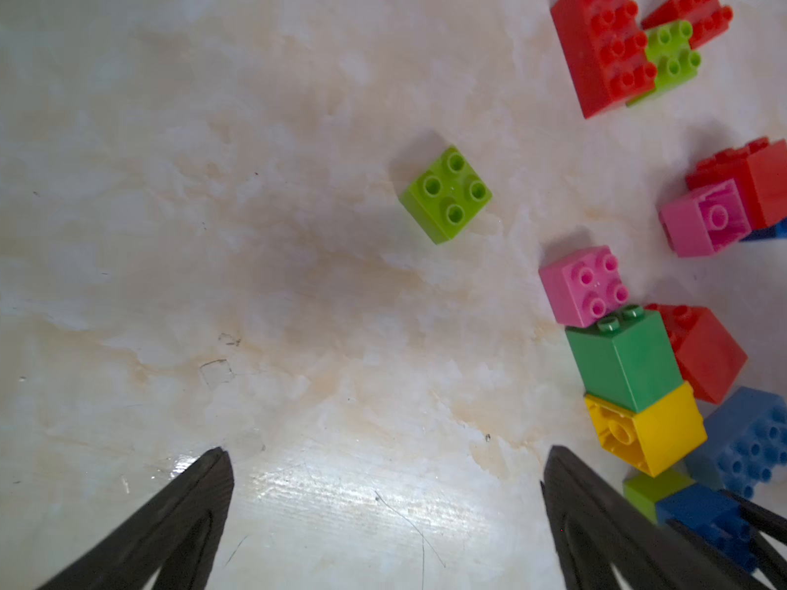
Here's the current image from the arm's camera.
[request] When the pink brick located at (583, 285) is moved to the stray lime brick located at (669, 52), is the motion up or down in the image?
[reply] Up
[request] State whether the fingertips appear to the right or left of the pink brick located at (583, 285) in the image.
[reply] Left
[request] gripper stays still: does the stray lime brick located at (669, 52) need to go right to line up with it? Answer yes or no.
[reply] No
